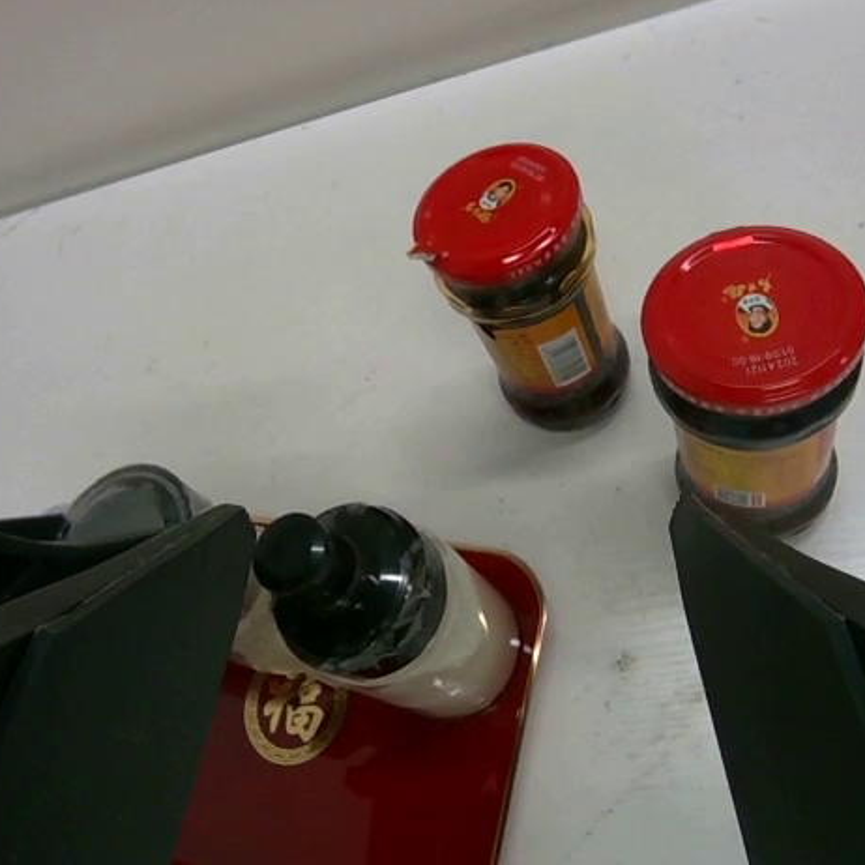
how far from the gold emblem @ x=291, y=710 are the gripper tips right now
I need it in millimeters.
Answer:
249 millimeters
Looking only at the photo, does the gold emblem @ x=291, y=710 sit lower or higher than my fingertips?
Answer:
lower
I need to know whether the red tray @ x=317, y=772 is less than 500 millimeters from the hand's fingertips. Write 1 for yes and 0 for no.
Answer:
1
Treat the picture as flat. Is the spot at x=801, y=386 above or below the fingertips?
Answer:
above
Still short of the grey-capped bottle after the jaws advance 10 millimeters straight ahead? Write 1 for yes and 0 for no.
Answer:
1
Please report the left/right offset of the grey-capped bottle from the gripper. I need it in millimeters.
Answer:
left: 27 millimeters
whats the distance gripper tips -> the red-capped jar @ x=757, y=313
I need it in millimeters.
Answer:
123 millimeters
